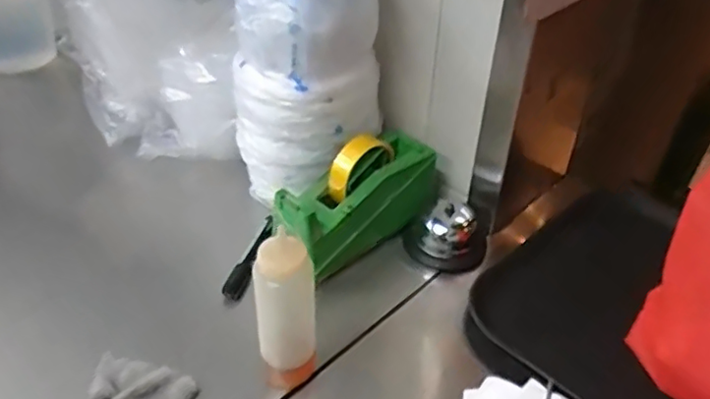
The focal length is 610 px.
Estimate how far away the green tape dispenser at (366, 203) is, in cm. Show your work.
Edges: (275, 231), (419, 141)
Physical size ~ 19.7 cm
Size in pixels = sqrt((419 - 275)**2 + (231 - 141)**2) = 170 px
Distance from the camera = focal length * physical size / size in pixels = 610 * 19.7 / 170 = 70.7 cm
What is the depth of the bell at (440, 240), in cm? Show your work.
Edges: (402, 236), (487, 236)
Physical size ~ 10.0 cm
Size in pixels = 487 - 402 = 85 px
Distance from the camera = focal length * physical size / size in pixels = 610 * 10.0 / 85 = 71.8 cm
